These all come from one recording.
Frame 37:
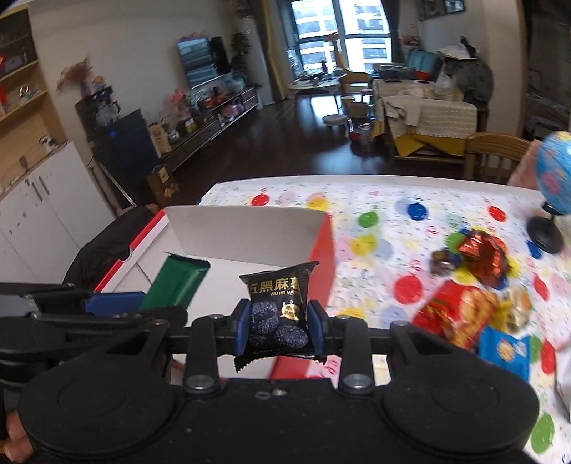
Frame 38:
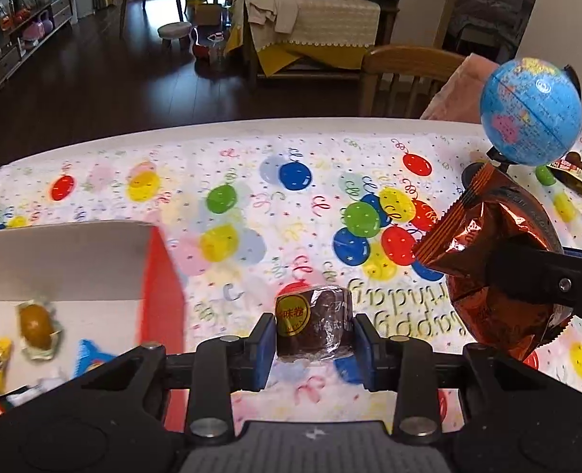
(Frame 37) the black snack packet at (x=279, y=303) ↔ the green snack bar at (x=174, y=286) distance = 10.4 centimeters
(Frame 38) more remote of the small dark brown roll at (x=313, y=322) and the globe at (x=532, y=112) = the globe
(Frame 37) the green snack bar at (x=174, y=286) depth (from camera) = 20.0 centimeters
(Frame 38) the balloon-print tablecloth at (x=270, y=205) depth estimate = 40.8 centimeters
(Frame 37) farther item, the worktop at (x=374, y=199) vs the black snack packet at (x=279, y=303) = the worktop
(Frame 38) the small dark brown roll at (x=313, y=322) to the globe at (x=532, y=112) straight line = 34.2 centimeters
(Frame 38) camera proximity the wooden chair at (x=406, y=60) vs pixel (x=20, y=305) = pixel (x=20, y=305)
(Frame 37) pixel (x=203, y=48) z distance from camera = 291.4 centimeters
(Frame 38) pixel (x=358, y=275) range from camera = 35.5 centimeters
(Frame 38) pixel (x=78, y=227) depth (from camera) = 24.1 centimeters
